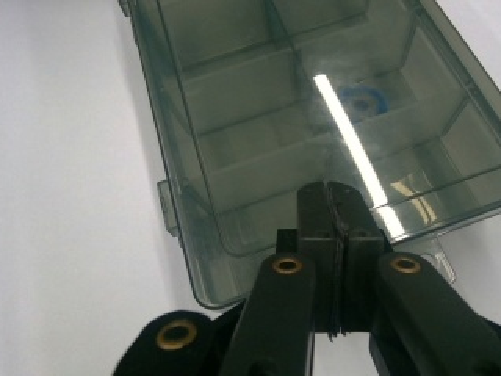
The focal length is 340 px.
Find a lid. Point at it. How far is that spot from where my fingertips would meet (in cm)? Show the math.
Where the fingertips would meet: at (322, 207), depth: about 11.2 cm
Lid: at (310, 90), depth: about 18.7 cm
Ahead = object depth - fingertip depth = 18.7 - 11.2 = 7.5 cm
Right of the fingertips: about 0.0 cm
Down from the fingertips: about -6.0 cm
Distance = sqrt(ahead^2 + right^2 + down^2) = sqrt(7.5^2 + 0.0^2 + (-6.0)^2) = 9.6 cm
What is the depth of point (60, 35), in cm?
22.4
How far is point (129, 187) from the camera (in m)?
0.180
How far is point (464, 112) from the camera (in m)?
0.148
